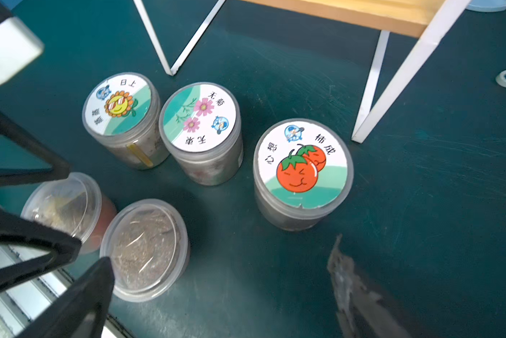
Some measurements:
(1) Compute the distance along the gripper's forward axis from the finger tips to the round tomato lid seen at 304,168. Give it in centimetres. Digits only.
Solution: 12.1
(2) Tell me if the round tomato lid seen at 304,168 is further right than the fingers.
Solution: Yes.
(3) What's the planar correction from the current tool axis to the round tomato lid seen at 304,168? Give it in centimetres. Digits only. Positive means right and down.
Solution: [7.5, 3.3]
